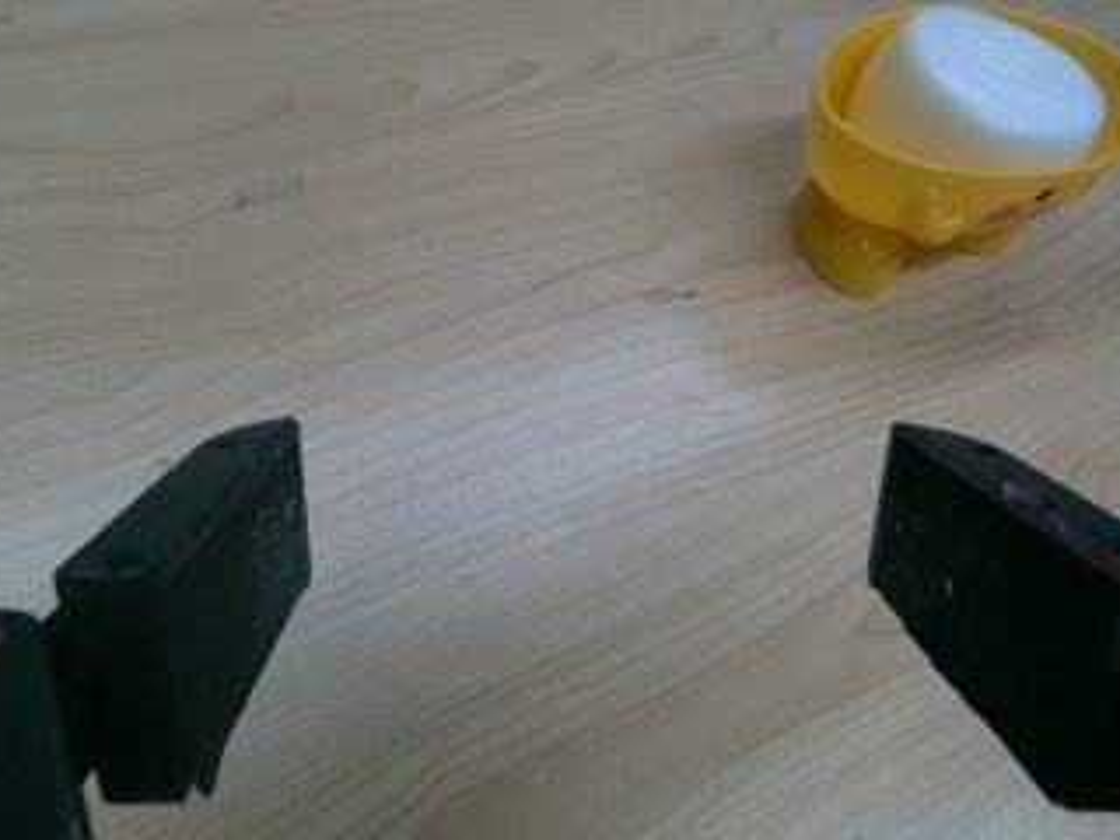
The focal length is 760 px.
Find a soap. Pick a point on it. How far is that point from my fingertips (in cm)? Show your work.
Where the fingertips would meet: pixel (583, 471), depth ≈ 11.4 cm
Soap: pixel (974, 96), depth ≈ 20.4 cm
Forward = object depth − fingertip depth = 20.4 − 11.4 = 9.0 cm
Right of the fingertips ≈ 11.4 cm
Down from the fingertips ≈ -9.6 cm
Total distance = √(forward² + right² + down²) = √(9.0² + 11.4² + (-9.6)²) = 17.4 cm
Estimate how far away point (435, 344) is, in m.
0.209
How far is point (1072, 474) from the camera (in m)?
0.224
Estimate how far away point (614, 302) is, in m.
0.228
